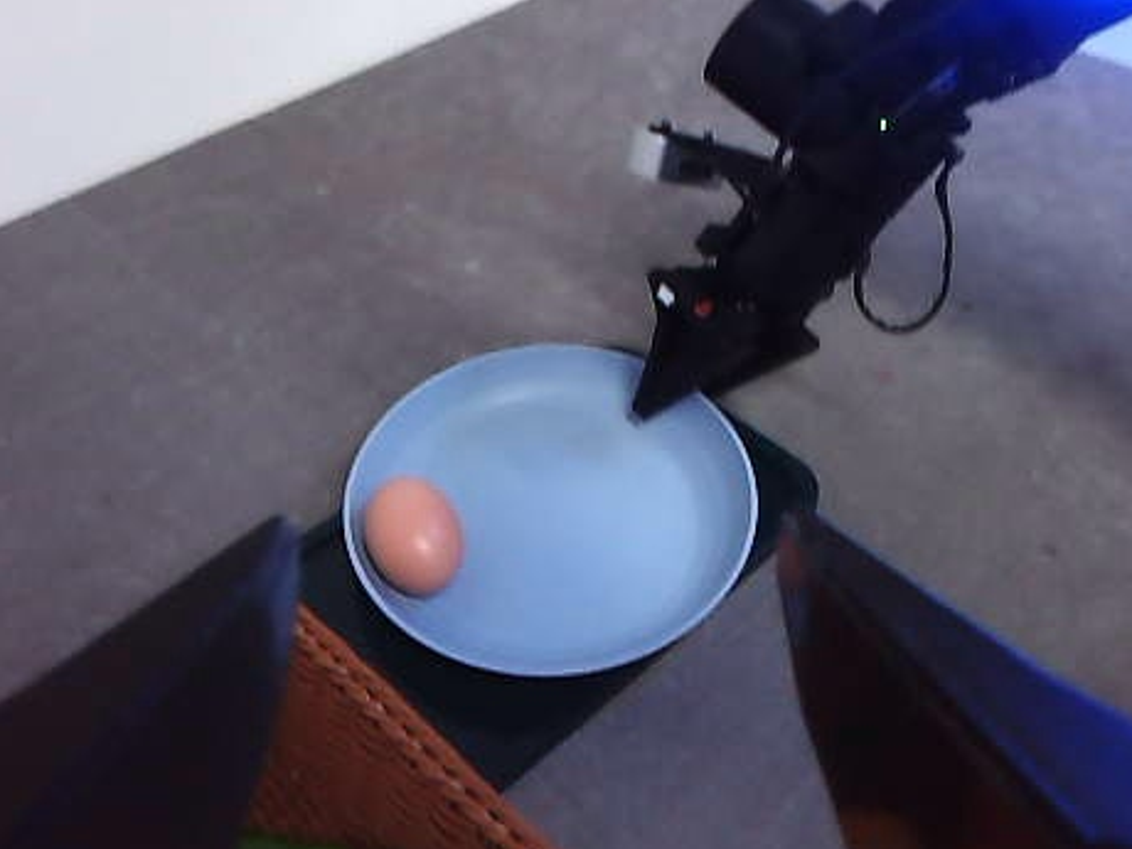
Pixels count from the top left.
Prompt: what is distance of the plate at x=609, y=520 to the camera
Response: about 56.6 cm

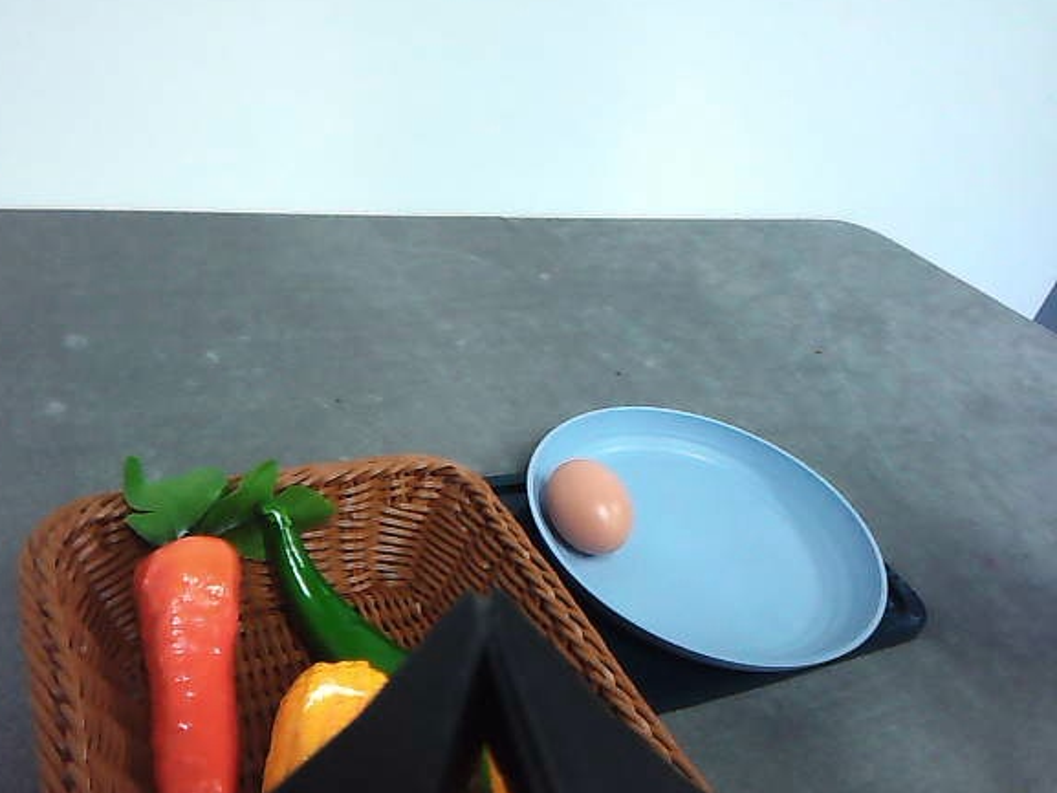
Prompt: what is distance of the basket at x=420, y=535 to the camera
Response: about 40.3 cm

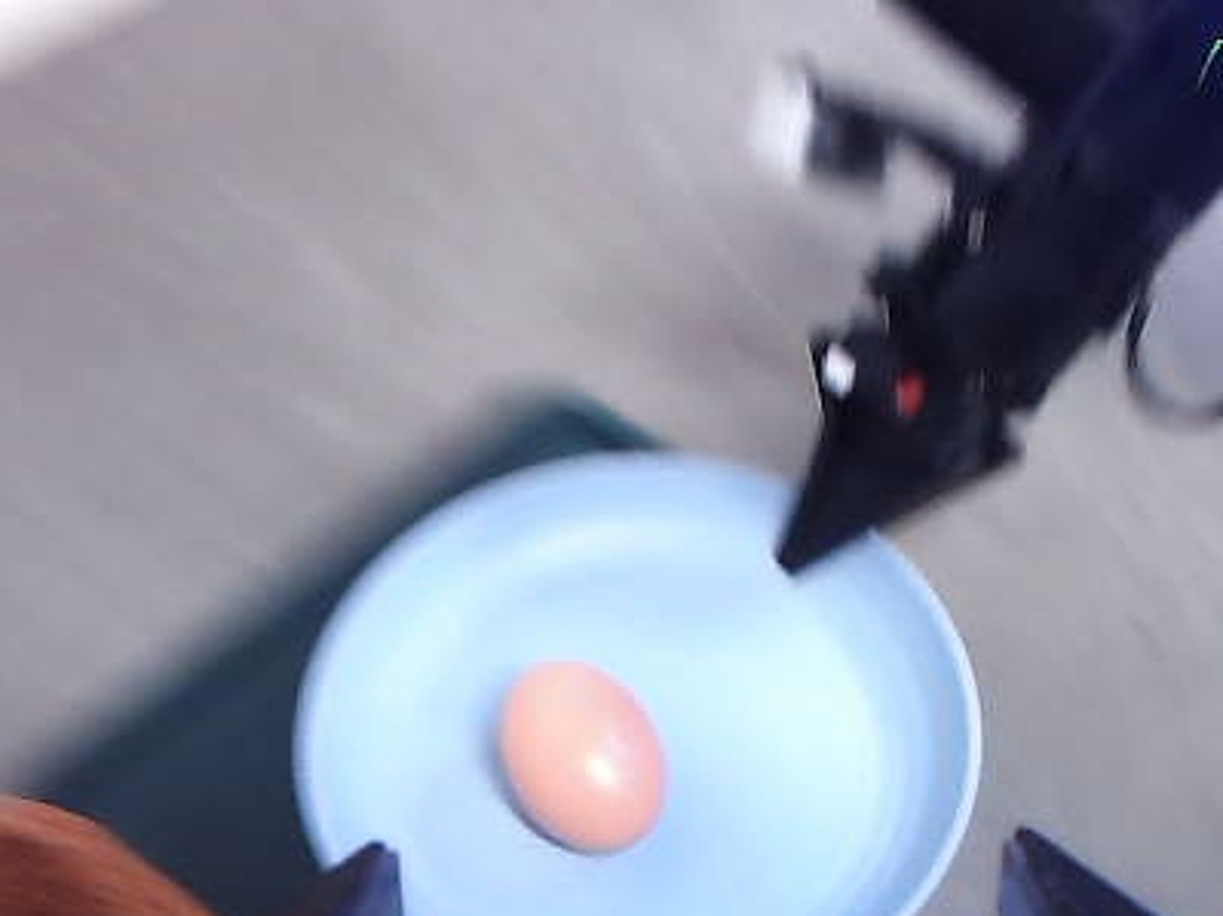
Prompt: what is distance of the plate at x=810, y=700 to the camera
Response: about 44.8 cm

